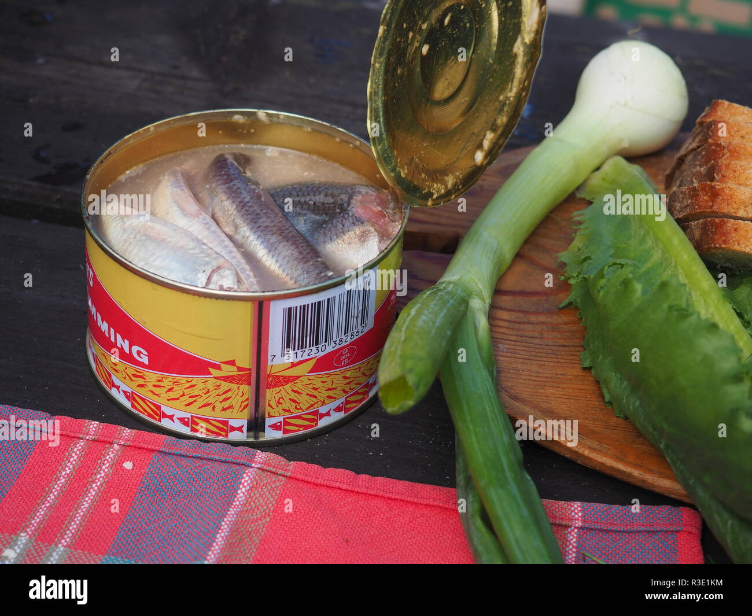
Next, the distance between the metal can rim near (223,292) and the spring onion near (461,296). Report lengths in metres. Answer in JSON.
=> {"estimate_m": 0.082}
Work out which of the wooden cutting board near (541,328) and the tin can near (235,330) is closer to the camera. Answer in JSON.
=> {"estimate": "tin can"}
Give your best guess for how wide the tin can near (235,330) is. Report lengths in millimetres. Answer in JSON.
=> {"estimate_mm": 99}
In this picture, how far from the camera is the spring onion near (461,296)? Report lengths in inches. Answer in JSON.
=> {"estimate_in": 15.5}
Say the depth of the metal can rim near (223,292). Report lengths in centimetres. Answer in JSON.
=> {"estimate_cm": 35.0}
